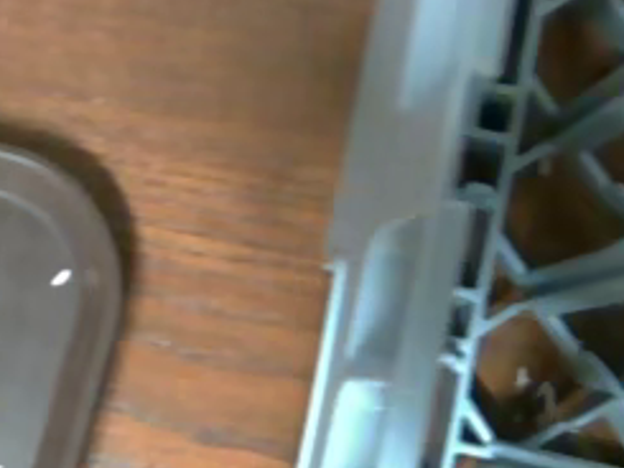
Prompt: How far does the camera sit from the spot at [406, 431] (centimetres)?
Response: about 17.8 centimetres

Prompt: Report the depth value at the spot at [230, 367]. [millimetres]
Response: about 274 millimetres

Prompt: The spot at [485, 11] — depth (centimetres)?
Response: about 19.7 centimetres

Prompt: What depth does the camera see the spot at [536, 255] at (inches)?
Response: about 11.6 inches

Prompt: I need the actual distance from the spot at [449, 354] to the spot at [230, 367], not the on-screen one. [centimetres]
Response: about 6.9 centimetres

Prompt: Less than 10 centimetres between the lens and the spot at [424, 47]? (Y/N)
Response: N

